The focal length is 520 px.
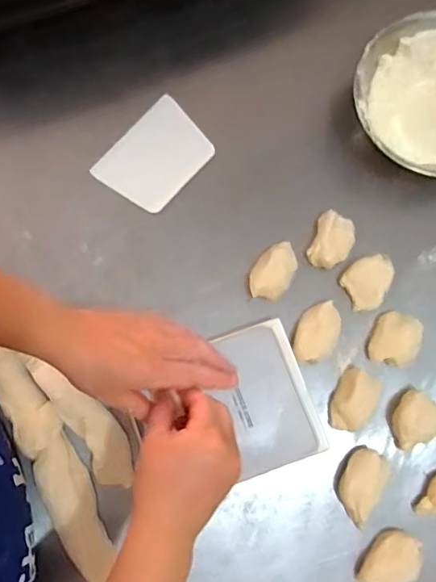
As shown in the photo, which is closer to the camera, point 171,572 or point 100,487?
point 171,572

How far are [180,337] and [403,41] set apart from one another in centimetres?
44.3

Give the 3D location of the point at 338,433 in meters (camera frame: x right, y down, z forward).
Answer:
(0.126, 0.156, 0.587)

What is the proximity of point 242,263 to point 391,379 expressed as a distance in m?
0.206

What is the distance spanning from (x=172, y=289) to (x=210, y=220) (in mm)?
100

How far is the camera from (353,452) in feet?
1.896

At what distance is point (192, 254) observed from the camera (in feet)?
1.977

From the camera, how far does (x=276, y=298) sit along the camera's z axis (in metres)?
0.601

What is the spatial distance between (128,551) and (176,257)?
0.319 metres

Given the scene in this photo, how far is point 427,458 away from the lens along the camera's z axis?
59.2 cm

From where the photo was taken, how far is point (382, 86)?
0.643 metres

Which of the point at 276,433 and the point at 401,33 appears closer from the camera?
the point at 276,433

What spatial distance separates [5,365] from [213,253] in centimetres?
26.4

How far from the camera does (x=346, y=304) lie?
0.610 metres

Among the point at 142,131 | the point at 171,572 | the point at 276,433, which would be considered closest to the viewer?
the point at 171,572

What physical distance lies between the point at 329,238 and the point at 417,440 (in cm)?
23.1

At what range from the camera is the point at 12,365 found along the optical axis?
1.757ft

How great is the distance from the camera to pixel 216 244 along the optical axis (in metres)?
0.615

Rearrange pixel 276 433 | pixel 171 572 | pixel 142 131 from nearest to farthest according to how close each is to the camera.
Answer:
pixel 171 572 < pixel 276 433 < pixel 142 131

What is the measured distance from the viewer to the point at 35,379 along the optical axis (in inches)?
20.89

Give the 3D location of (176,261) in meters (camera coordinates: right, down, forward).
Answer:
(-0.050, -0.033, 0.596)

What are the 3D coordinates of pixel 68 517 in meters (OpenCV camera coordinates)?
(-0.154, 0.231, 0.512)
